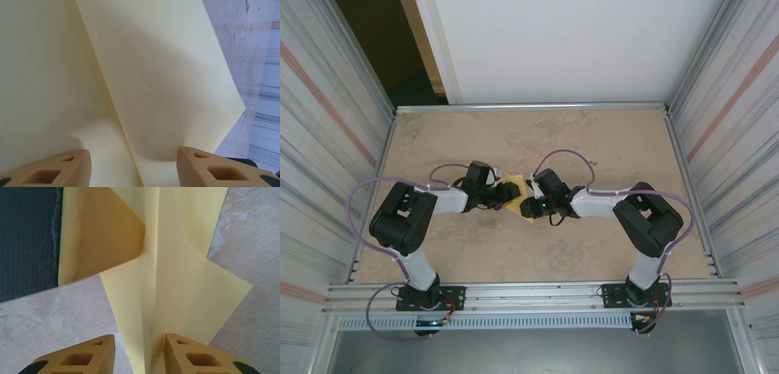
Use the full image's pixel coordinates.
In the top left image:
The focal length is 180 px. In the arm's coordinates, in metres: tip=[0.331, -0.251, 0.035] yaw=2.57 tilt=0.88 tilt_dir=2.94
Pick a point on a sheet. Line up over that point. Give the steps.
Sheet: pixel (160, 95)
Going straight down, the gripper lands at: (106, 143)
Offset right in the image ~ 0.031 m
Offset up in the image ~ 0.027 m
Image right, in the arm's axes = (cos(yaw), sin(yaw)) = (cos(2.57), sin(2.57)) = (-0.841, 0.541)
Image up, in the arm's axes = (-sin(yaw), cos(yaw)) = (-0.541, -0.841)
Move = offset right * image right + offset up * image up = 0.031 * (-0.841, 0.541) + 0.027 * (-0.541, -0.841) = (-0.041, -0.006) m
Target = tip + move = (0.331, -0.251) + (-0.041, -0.006) = (0.290, -0.257) m
Length of the move = sqrt((-0.041)**2 + (-0.006)**2) = 0.041 m
Lined up already (within 0.02 m)? 0.041 >= 0.02, so no
